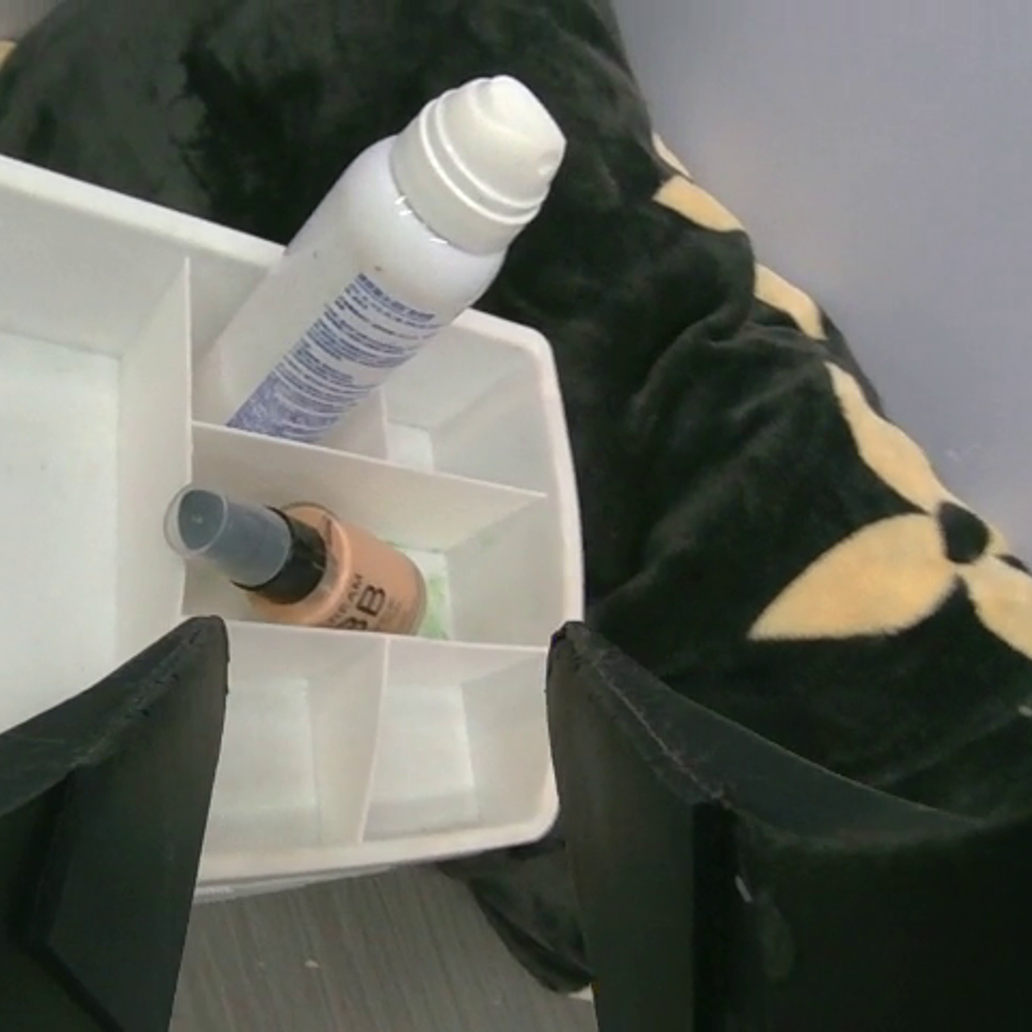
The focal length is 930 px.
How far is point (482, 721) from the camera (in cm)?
31.1
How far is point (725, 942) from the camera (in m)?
0.069
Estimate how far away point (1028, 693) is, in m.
0.337
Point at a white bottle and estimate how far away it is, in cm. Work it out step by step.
Location: (394, 256)
Opposite edges: (312, 213), (450, 320)
Size in pixels = √((450 − 312)² + (320 − 213)²) = 175 px
True size ≈ 4.2 cm
Depth = focal length × true size / size in pixels = 930 × 4.2 / 175 = 22.3 cm
